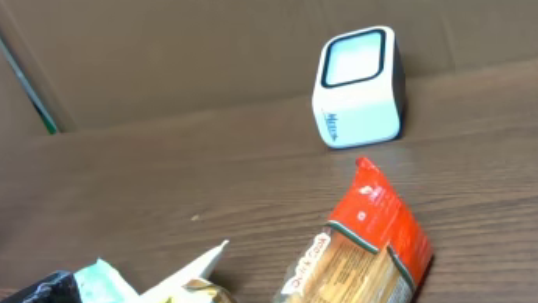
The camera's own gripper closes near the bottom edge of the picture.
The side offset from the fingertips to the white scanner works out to 3 cm to the right.
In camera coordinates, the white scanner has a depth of 53 cm.
